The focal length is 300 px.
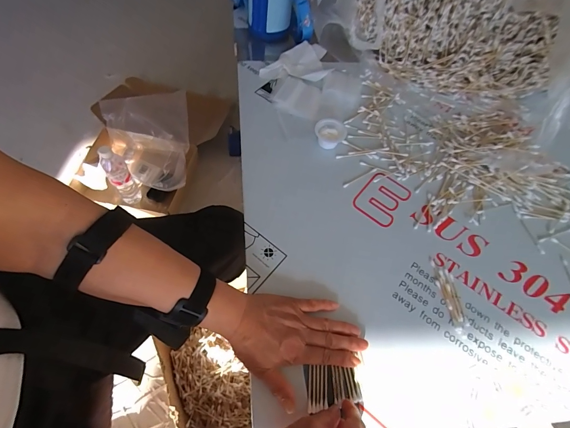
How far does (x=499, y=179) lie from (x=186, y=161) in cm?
85.0

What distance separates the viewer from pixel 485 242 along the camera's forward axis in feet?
1.530

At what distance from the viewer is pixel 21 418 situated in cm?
22.5

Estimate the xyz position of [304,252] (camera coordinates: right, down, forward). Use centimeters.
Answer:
(2.9, 5.8, 44.4)

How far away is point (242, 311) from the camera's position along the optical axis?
340 millimetres

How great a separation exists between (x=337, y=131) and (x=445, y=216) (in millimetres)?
224

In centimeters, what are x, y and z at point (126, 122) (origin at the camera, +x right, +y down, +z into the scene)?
(-51.9, -30.0, 96.3)

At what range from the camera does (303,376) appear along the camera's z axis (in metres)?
0.352

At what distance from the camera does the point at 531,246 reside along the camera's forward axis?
18.52 inches

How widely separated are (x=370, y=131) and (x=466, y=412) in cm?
44.2

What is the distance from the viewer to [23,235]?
0.693ft

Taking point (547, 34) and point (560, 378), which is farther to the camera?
point (547, 34)

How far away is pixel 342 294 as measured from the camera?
41.5 cm

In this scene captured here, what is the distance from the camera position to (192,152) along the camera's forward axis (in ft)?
3.253

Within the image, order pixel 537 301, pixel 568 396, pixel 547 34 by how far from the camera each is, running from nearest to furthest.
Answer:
pixel 568 396 < pixel 537 301 < pixel 547 34

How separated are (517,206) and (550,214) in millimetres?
51

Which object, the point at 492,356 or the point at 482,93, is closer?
the point at 492,356

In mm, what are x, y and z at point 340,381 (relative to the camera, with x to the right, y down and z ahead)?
(67, 203, 353)

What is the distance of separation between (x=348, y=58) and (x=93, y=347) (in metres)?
0.674

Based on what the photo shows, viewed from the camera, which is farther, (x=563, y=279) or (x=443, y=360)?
(x=563, y=279)

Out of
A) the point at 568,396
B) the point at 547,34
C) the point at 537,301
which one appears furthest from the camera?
the point at 547,34

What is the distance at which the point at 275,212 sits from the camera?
1.525 ft

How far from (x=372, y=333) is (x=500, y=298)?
7.78 inches
